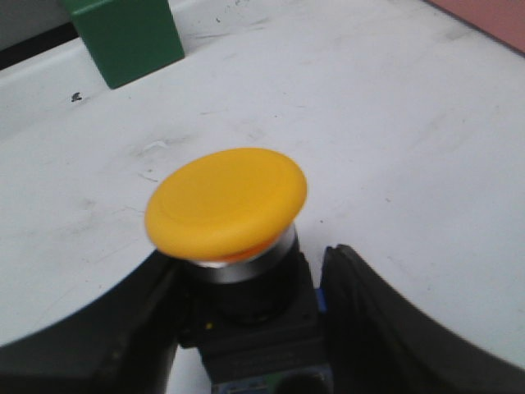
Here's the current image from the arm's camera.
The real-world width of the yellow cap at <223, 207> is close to 0.040m.
